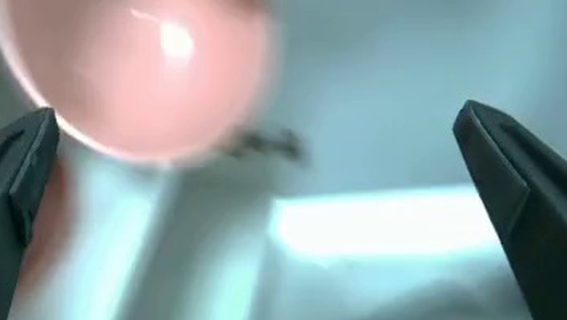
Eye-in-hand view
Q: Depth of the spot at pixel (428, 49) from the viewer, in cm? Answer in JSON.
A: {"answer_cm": 53.2}
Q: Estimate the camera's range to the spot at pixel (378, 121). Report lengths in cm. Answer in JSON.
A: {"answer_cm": 57.2}
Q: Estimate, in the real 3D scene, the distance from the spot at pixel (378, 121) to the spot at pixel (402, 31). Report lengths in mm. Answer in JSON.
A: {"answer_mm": 99}
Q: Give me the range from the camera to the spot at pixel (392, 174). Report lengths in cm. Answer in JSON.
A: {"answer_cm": 63.6}
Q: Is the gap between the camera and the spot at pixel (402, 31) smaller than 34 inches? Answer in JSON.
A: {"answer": true}
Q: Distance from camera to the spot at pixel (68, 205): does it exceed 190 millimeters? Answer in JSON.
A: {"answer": true}
